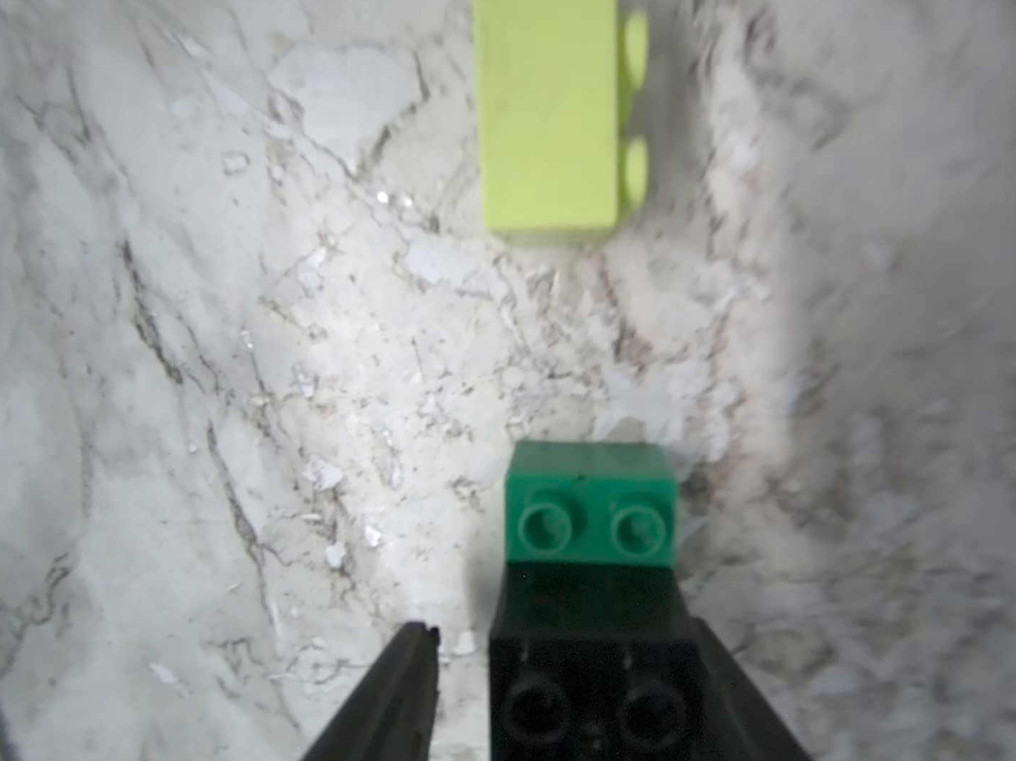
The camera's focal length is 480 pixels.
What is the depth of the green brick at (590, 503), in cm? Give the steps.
Physical size ~ 3.2 cm
Endpoints: (505, 500), (675, 507)
Size in the image = sqrt((675 - 505)**2 + (507 - 500)**2) = 170 px
Depth = focal length * physical size / size in the image = 480 * 3.2 / 170 = 9.0 cm
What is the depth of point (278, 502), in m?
0.112
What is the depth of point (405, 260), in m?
0.102
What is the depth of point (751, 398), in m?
0.102
